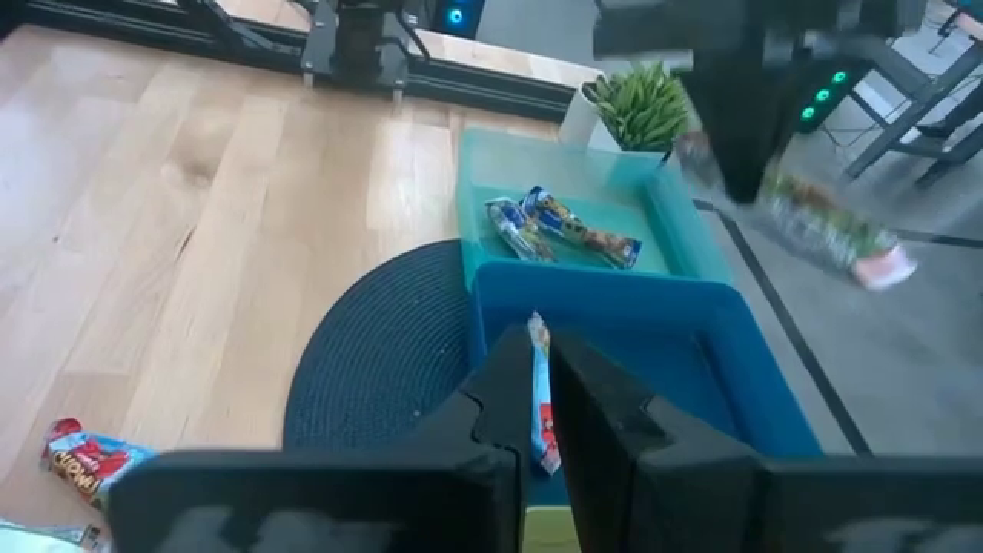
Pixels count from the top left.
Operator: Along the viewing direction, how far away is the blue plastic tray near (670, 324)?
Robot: about 50.1 centimeters
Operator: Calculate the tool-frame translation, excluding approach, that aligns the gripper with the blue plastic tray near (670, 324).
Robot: right: 17.1 centimeters and down: 16.9 centimeters
